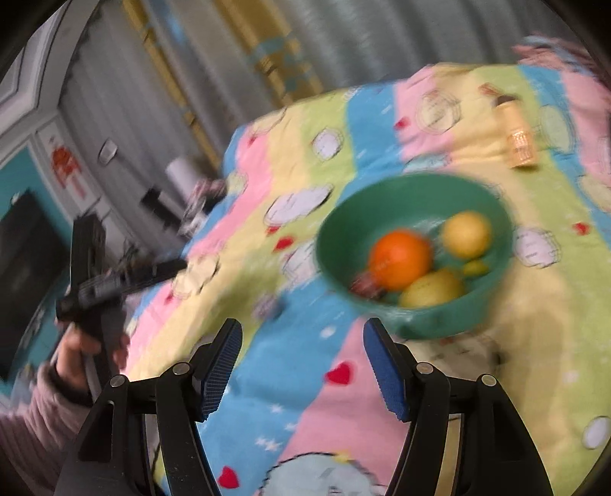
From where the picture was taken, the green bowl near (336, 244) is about 270 mm away.
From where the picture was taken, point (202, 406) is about 63 mm away.
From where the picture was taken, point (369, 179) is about 476 mm away.
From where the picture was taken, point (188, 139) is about 1132 mm away.
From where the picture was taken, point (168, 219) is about 1302 mm away.
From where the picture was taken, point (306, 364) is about 223 mm away.
